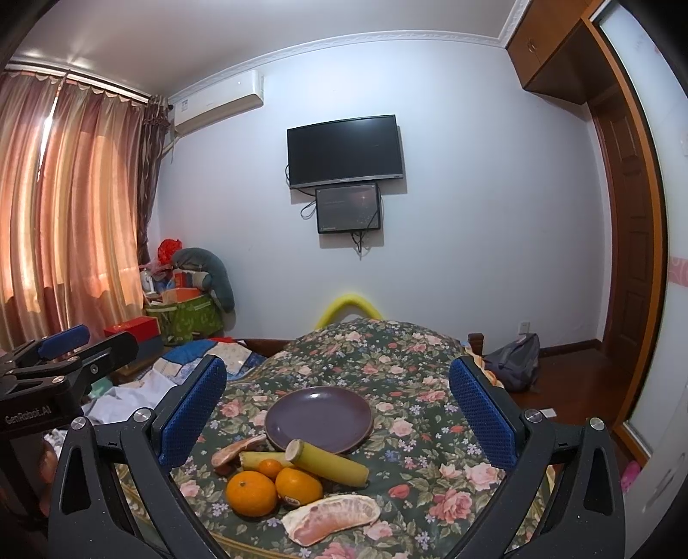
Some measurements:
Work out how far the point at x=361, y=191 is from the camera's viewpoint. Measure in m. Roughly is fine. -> about 1.5 meters
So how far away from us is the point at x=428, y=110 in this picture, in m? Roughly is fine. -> about 1.4 meters
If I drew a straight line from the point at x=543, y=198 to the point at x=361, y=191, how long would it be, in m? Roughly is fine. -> about 1.3 meters
